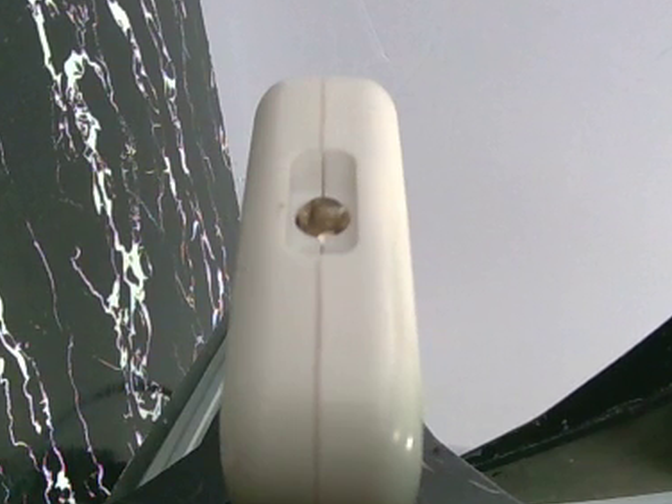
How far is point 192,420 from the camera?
0.503 m

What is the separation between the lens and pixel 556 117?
66.4 centimetres

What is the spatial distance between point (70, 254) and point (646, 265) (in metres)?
0.567

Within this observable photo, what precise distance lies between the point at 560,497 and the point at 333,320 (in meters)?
0.144

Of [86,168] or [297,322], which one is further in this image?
[86,168]

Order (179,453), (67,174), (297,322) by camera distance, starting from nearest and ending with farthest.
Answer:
(297,322)
(67,174)
(179,453)

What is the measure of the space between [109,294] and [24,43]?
13.3 cm

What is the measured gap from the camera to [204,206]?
56.2 centimetres

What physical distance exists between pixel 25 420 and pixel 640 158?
587mm

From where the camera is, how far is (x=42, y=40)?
0.343 m

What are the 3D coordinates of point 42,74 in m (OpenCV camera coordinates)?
(-0.141, -0.085, 0.339)

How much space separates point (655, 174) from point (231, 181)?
402 millimetres

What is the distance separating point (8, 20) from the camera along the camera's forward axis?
315mm

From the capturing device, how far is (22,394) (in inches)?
11.53

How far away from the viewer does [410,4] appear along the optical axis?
0.645m

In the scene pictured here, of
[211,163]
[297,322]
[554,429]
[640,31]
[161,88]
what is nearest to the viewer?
[297,322]

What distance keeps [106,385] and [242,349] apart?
335 mm

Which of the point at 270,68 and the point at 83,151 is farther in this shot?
the point at 270,68

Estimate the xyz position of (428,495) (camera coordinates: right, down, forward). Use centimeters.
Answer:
(1.1, 3.0, 8.4)

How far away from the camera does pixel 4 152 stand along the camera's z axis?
0.301m

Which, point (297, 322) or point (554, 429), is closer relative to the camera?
point (297, 322)

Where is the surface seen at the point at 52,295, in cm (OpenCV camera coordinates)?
(-13.3, 2.1, 32.6)

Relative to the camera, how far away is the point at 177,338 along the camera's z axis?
1.561 feet
